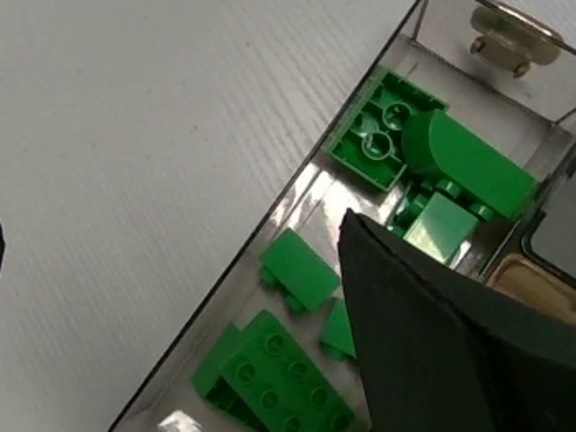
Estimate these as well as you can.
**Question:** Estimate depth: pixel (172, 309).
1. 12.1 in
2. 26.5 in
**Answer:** 1. 12.1 in

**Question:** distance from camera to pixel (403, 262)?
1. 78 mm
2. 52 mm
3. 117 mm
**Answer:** 3. 117 mm

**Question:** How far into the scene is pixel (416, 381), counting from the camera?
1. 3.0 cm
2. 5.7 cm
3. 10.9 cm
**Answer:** 3. 10.9 cm

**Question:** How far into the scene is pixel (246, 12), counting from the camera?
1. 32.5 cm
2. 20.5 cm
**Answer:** 1. 32.5 cm

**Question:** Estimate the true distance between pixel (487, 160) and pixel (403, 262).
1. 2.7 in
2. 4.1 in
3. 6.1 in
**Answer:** 3. 6.1 in

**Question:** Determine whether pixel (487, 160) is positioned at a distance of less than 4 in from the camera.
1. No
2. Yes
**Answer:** 1. No

